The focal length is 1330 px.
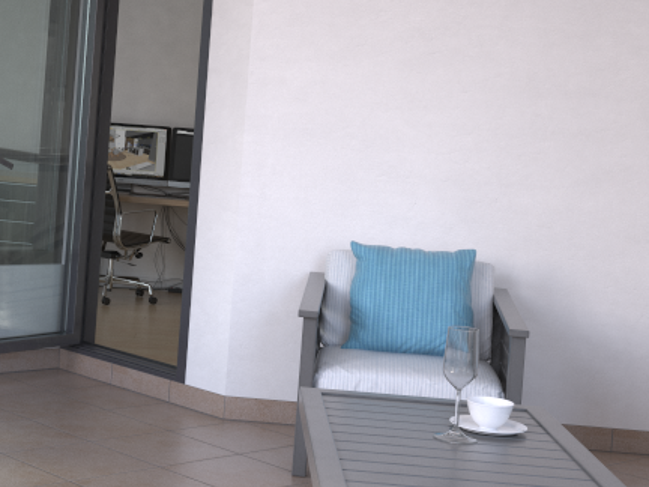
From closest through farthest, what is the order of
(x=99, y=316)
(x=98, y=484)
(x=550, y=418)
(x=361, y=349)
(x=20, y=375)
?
(x=550, y=418), (x=98, y=484), (x=361, y=349), (x=20, y=375), (x=99, y=316)

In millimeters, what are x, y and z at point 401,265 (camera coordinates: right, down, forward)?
(292, 80, 5190)

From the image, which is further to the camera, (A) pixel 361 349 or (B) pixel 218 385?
(B) pixel 218 385

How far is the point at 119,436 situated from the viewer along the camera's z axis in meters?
5.16

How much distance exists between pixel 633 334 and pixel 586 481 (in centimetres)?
258

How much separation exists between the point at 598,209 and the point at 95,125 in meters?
2.30

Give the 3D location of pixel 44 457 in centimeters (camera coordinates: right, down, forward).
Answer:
(-100, 76, 474)

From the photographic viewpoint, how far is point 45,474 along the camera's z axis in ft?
14.9

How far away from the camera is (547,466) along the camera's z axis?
131 inches

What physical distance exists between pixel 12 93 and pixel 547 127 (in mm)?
2304

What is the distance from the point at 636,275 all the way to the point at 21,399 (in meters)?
2.62

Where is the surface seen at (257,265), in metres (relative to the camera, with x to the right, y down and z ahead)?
(-0.28, 0.09, 5.58)

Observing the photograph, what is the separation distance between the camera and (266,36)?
550cm

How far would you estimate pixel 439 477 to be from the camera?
311cm

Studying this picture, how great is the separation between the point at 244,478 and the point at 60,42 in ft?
7.67

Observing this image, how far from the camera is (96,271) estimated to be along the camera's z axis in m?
6.42

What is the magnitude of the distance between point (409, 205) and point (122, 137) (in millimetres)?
4989

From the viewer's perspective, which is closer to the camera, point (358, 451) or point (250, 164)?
point (358, 451)

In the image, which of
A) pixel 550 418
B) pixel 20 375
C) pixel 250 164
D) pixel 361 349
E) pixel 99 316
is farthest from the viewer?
pixel 99 316

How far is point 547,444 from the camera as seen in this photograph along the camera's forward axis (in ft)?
11.7

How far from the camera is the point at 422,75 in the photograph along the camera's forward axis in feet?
18.2

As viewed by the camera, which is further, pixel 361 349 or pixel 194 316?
pixel 194 316

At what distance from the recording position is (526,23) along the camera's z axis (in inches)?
219
